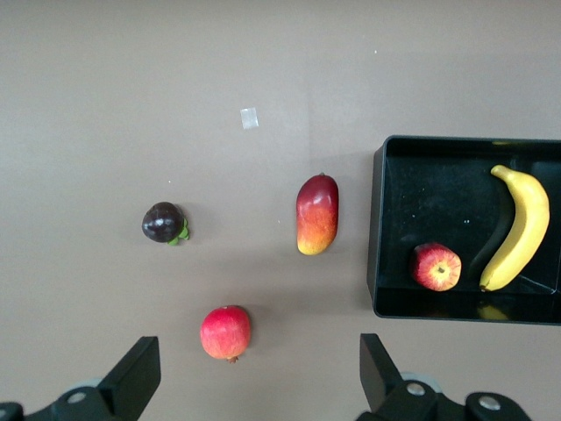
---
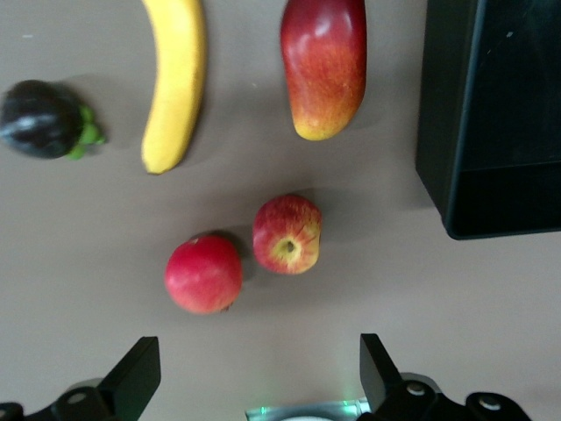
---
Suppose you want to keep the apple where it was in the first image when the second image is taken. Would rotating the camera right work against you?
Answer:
Yes
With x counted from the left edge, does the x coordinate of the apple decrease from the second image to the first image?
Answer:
No
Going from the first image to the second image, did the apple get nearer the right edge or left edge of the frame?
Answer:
Left edge
